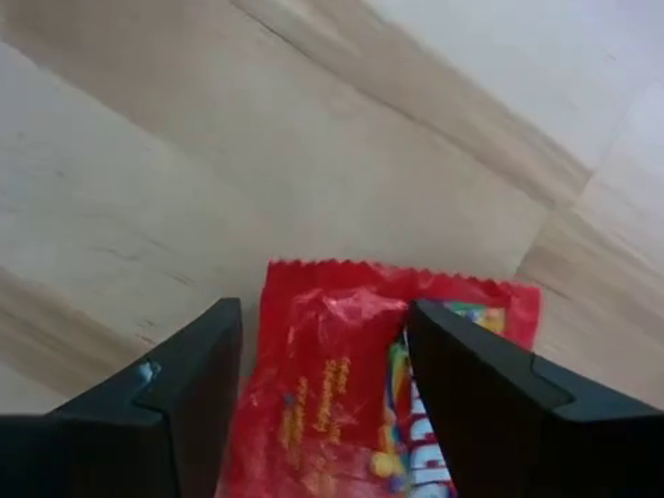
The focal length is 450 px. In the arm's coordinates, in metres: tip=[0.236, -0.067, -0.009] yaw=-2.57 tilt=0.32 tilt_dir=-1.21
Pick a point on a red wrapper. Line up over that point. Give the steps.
Red wrapper: pixel (311, 419)
Going straight down, the gripper lands at: (337, 323)
Gap right in the image ~ -0.007 m
Gap up in the image ~ -0.022 m
Image right, in the arm's axes = (cos(yaw), sin(yaw)) = (cos(-2.57), sin(-2.57)) = (-0.841, -0.541)
Image up, in the arm's axes = (-sin(yaw), cos(yaw)) = (0.541, -0.841)
Move = gap right * image right + gap up * image up = -0.007 * (-0.841, -0.541) + (-0.022) * (0.541, -0.841) = (-0.006, 0.022) m
Goal = tip + move = (0.236, -0.067) + (-0.006, 0.022) = (0.230, -0.045) m
Distance to move = sqrt((-0.006)**2 + 0.022**2) = 0.023 m
Lined up to begin with (within 0.02 m)? 0.023 >= 0.02, so no
